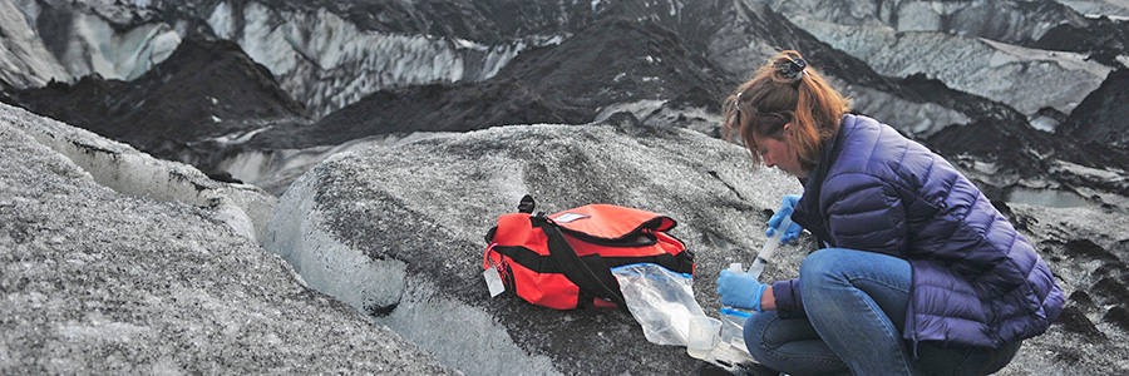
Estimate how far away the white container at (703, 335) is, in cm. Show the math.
Edge pixels: (706, 316), (700, 359)
True size ≈ 15.0 cm
Size in the image = √((706 − 700)² + (359 − 316)²) = 43 px
Focal length ≈ 710 px
Depth = focal length × true size / size in the image = 710 × 15.0 / 43 = 247.7 cm
